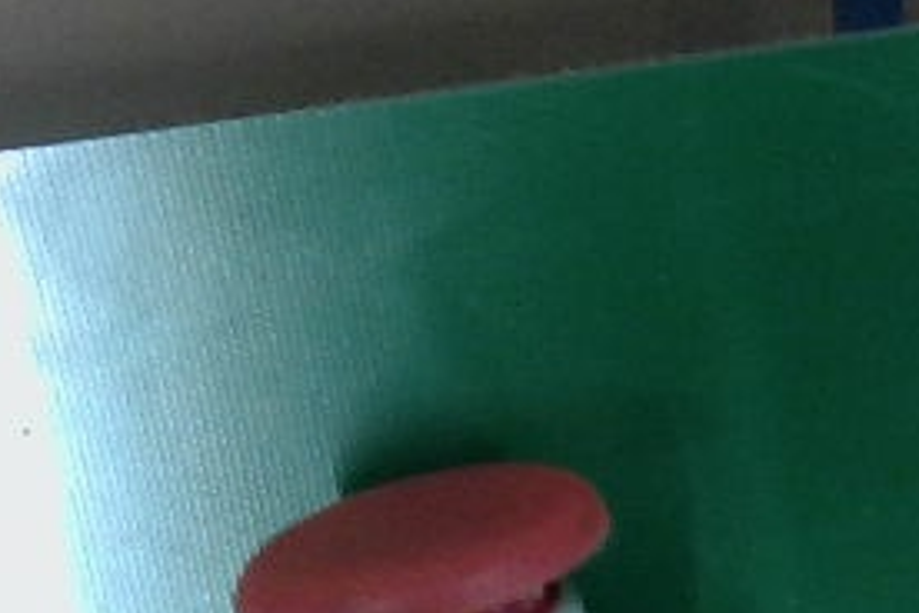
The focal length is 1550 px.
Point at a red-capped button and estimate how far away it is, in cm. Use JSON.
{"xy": [431, 568], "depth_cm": 14.7}
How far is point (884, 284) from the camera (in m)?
0.167
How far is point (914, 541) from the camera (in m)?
0.174
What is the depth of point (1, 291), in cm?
17.2
